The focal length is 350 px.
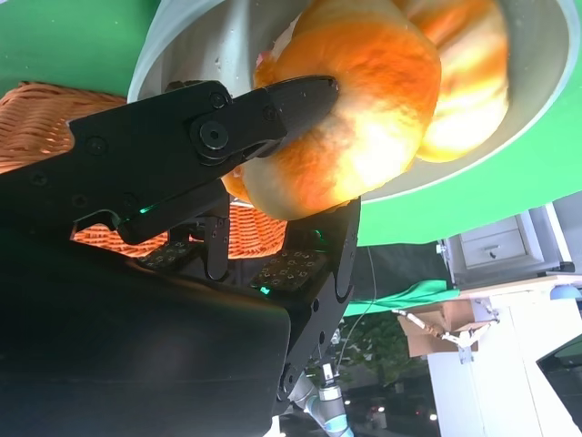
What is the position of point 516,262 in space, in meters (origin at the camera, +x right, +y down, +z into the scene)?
(1.282, 0.262, 2.037)

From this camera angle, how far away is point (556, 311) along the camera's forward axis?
2.136 m

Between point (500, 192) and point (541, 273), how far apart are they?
1621 mm

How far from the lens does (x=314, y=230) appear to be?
12.7 cm

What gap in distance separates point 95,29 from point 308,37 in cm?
15.9

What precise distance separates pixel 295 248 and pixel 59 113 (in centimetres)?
20.4

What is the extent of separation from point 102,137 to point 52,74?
0.220m

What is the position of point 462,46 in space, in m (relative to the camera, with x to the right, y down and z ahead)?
(0.071, -0.073, 0.149)

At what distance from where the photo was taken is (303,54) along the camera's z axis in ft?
0.379

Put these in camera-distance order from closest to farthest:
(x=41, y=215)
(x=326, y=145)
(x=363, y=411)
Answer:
(x=41, y=215)
(x=326, y=145)
(x=363, y=411)

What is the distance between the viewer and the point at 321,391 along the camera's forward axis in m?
1.194

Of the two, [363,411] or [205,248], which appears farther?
[363,411]

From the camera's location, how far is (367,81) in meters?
0.109

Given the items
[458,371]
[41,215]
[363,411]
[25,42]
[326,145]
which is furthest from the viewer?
[363,411]

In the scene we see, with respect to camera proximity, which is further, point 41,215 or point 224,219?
point 224,219

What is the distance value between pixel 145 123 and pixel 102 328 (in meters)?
0.041

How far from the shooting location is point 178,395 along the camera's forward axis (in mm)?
63

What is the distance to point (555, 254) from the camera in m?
1.896

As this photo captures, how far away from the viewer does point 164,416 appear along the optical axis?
0.203 ft

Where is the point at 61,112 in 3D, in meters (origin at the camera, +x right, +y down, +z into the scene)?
(-0.155, -0.070, 0.231)

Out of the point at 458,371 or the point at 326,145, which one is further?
the point at 458,371

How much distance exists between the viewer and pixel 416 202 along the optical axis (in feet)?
1.814
